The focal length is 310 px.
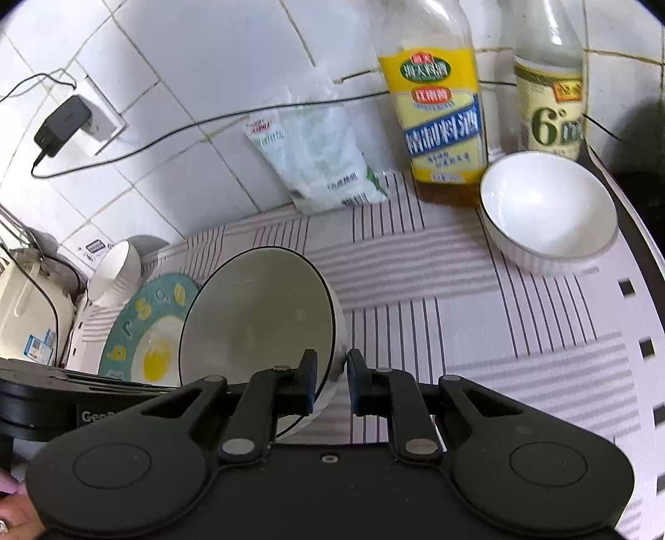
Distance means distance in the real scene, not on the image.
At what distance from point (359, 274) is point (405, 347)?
85 millimetres

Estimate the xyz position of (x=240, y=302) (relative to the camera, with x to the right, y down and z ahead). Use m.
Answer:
(-0.056, 0.009, 0.187)

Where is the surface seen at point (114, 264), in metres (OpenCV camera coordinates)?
(-0.370, -0.040, 0.436)

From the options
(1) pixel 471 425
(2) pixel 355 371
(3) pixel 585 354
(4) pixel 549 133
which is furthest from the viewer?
(4) pixel 549 133

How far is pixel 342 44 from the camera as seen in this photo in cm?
21.8

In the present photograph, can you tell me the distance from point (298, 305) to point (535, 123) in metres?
0.243

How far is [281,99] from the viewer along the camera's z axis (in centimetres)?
25.0

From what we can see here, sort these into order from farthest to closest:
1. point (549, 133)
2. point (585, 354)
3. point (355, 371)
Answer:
point (549, 133) > point (585, 354) > point (355, 371)

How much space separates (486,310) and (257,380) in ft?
0.636

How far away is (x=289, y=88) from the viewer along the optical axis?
242 mm

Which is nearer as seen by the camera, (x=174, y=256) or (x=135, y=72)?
(x=135, y=72)

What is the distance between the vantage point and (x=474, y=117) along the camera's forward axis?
19.2 centimetres

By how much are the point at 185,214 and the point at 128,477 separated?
1.420 feet

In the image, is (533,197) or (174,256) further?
(174,256)

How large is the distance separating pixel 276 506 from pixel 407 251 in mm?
256

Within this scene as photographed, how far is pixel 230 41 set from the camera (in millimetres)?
210

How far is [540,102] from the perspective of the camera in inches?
6.70

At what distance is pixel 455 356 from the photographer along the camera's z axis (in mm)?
211

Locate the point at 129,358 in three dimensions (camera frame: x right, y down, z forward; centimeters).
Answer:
(-25.0, 8.8, 31.9)

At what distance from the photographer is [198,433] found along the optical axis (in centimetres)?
6.3

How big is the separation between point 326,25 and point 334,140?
11.6cm

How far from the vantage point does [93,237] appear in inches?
17.34

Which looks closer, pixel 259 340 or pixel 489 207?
pixel 259 340
